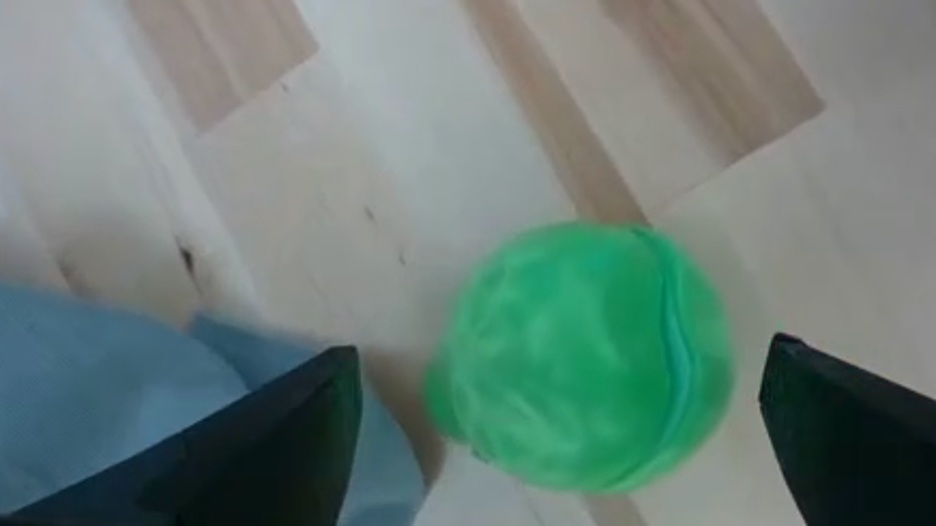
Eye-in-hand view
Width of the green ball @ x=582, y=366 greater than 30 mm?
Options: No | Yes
Yes
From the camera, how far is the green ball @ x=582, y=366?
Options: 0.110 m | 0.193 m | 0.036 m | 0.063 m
0.110 m
